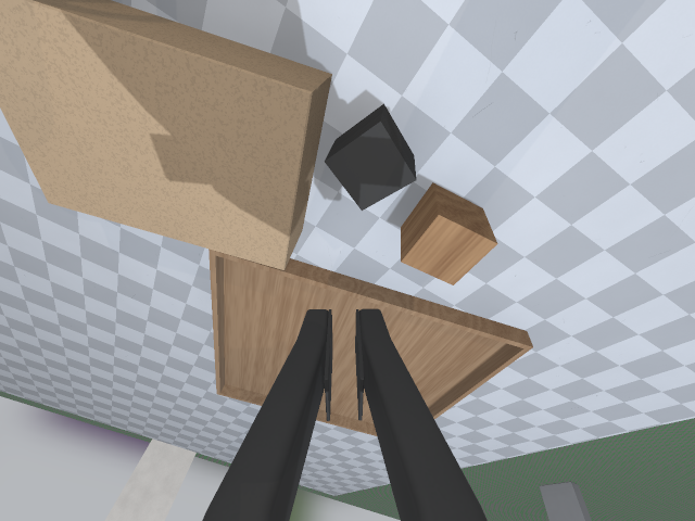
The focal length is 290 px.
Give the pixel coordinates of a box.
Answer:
(162,124)

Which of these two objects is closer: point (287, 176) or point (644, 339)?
point (287, 176)

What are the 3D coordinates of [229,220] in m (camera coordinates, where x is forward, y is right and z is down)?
(0.175, -0.071, -0.024)

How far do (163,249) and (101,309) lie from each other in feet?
0.56

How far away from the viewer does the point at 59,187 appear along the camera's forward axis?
0.18 meters

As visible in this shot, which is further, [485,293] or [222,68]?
[485,293]

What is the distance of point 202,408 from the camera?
531 millimetres

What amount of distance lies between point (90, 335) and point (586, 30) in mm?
585

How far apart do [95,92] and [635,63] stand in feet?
0.85

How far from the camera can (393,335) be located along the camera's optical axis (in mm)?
304

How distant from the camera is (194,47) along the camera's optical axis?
0.13 metres

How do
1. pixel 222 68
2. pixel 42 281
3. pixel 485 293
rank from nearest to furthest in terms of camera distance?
pixel 222 68
pixel 485 293
pixel 42 281

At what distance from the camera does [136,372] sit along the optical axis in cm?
46.8

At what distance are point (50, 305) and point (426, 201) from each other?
0.47 metres

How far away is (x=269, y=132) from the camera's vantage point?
5.41 inches

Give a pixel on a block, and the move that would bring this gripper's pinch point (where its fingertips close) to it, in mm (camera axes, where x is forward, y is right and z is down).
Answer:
(373, 159), offset (24, 15, -84)

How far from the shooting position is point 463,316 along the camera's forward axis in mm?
265

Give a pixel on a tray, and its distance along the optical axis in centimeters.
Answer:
[279, 308], 30.1 centimeters

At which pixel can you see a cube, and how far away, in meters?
(445,236), 0.171 meters

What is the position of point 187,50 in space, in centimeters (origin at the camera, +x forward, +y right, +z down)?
(12.2, -6.7, -8.8)

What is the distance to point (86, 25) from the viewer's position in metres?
0.12
